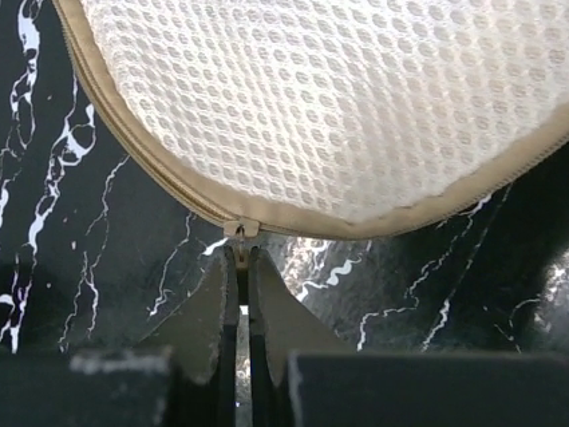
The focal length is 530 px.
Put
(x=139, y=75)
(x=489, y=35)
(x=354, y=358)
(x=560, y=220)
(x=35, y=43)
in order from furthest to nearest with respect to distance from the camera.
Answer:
1. (x=35, y=43)
2. (x=560, y=220)
3. (x=139, y=75)
4. (x=489, y=35)
5. (x=354, y=358)

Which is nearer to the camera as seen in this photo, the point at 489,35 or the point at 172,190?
the point at 489,35

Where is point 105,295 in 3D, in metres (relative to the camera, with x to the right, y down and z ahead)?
(-0.094, 0.043, 0.271)

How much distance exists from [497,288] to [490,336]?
18 mm

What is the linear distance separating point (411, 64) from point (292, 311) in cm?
6.3

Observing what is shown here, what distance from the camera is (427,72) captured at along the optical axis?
4.71 inches

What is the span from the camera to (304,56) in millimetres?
129

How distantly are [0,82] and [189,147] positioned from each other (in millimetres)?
225

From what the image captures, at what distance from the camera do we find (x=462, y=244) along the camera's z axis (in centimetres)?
20.2

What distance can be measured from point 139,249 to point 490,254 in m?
0.16

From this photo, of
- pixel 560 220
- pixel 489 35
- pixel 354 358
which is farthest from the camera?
pixel 560 220

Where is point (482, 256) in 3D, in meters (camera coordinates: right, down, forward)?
(0.073, 0.016, 0.199)

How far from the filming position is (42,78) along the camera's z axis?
0.948ft

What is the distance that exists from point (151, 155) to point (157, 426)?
122mm

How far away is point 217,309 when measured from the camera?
3.85 inches

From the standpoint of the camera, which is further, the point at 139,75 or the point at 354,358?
the point at 139,75

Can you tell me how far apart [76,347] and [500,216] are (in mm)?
220

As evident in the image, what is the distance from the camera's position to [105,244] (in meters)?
0.27

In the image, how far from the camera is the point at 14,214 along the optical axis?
299 mm

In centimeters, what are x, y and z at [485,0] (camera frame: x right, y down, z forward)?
(4.3, -4.5, 11.2)

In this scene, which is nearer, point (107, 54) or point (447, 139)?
point (447, 139)

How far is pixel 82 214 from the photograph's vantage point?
0.28 meters

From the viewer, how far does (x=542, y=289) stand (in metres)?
0.19
